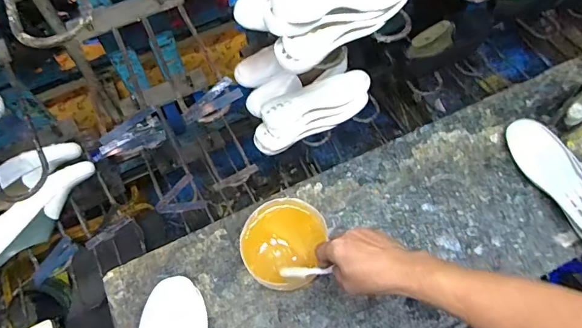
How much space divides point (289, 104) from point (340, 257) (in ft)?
1.182

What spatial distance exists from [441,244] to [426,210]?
6.6 cm

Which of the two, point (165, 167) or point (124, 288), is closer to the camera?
point (124, 288)

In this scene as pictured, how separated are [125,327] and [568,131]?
91.1 cm

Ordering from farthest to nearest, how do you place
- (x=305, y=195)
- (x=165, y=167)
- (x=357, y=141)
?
(x=357, y=141), (x=165, y=167), (x=305, y=195)

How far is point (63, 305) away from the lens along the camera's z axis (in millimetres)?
1161

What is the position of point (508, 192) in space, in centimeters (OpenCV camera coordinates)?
(40.9, 5.2, 84.5)

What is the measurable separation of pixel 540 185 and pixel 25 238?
95.5cm

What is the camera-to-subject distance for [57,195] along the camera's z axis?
756 mm

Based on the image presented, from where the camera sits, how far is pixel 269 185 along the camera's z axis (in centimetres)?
160.6

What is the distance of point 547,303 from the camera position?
45.4cm

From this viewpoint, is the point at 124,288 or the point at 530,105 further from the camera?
the point at 530,105

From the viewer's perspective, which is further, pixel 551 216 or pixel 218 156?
pixel 218 156

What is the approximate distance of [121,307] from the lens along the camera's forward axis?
76.5 cm

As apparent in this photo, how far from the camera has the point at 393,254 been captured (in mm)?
560

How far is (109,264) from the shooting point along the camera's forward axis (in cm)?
106.6

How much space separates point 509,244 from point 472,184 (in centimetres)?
12.5

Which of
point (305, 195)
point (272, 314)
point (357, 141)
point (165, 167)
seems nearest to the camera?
point (272, 314)

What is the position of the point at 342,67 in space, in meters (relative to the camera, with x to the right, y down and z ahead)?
(0.110, -0.212, 0.926)

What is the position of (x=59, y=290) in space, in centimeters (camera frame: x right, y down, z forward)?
(-65.3, 35.4, 117.1)

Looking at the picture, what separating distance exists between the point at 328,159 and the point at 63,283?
0.988 m

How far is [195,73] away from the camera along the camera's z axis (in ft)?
3.032

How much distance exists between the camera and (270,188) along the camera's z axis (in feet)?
5.276
